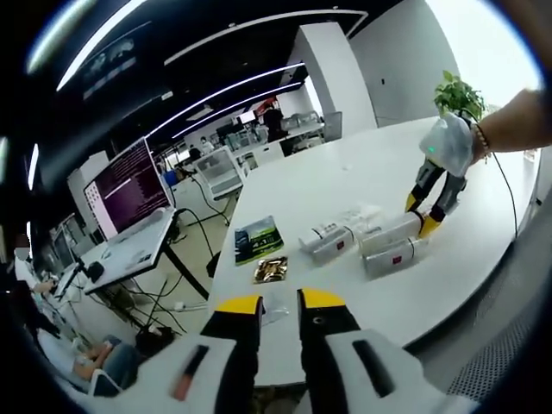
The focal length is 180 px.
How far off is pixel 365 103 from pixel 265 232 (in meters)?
3.156

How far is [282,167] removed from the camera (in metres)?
0.965

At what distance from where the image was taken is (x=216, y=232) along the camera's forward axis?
2385mm

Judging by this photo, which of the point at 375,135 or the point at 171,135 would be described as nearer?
the point at 375,135

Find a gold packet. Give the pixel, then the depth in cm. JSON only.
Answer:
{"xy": [271, 270], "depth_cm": 33.7}

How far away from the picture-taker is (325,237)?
1.061 ft

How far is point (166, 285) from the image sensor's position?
5.361ft

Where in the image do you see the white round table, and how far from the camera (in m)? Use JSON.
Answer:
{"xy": [346, 172], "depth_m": 0.610}

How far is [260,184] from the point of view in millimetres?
842

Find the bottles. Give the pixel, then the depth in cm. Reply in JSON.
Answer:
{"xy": [392, 247], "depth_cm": 23.5}

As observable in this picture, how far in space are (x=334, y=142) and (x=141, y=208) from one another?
3.617 feet

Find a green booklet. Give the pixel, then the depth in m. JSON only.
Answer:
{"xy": [257, 239], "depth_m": 0.444}

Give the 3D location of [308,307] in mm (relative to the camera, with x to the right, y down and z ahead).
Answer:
(16, 55, 88)

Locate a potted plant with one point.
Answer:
(457, 93)

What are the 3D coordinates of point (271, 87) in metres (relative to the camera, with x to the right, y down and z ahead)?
(-0.259, -3.869, 4.979)

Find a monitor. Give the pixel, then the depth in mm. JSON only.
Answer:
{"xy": [129, 185], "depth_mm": 415}

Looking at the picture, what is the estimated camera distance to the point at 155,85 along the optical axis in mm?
2401

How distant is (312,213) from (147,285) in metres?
1.851

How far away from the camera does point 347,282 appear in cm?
25.2

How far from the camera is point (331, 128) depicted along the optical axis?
6.923 feet

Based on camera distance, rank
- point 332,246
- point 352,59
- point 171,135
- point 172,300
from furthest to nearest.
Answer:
point 171,135
point 352,59
point 172,300
point 332,246

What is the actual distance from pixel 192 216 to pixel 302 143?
2340 mm

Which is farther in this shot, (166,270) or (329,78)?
(329,78)
